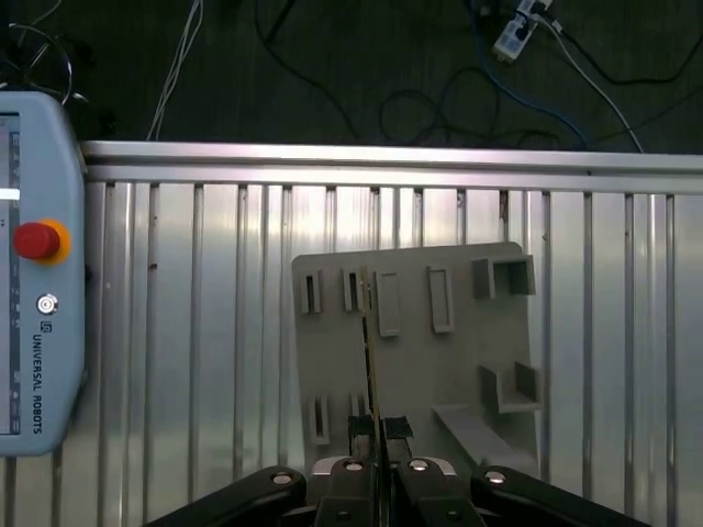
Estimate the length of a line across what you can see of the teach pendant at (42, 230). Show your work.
Physical size ≈ 29.2 cm
Endpoints: (42, 93), (42, 453)
Size in pixels = 453 - 93 = 360 px
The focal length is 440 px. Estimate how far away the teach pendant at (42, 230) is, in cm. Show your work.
Distance = focal length · physical size / size in pixels = 440 · 29.2 / 360 = 35.7 cm
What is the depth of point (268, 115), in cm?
124.7
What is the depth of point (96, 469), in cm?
38.1
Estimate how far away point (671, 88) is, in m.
1.284
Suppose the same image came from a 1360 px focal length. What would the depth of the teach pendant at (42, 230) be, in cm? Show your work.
Distance = focal length · physical size / size in pixels = 1360 · 29.2 / 360 = 110.3 cm
